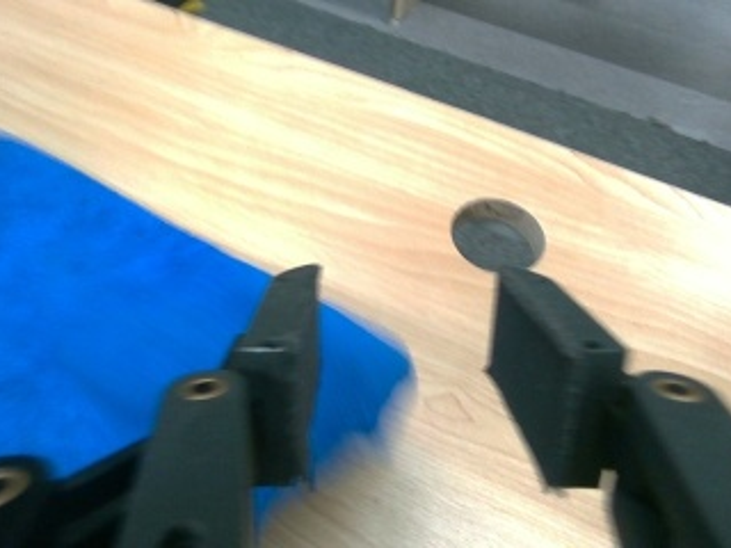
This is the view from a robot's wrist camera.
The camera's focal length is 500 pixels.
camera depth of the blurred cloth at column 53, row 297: 23cm.
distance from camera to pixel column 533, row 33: 140cm.
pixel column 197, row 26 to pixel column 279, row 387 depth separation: 28cm.
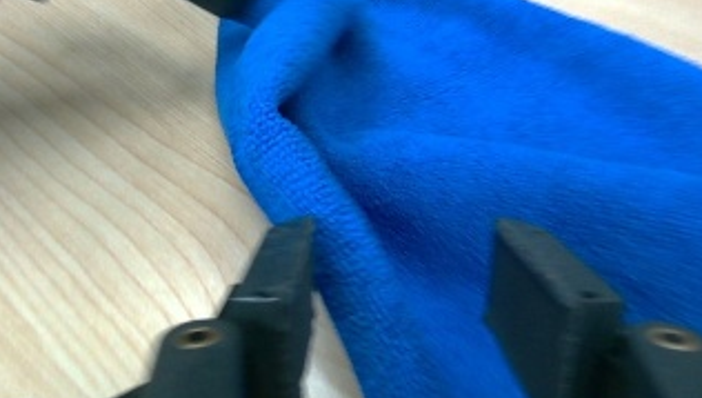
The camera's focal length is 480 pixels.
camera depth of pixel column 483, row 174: 14cm.
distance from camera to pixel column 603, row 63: 19cm.
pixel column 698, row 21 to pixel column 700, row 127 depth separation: 5cm.
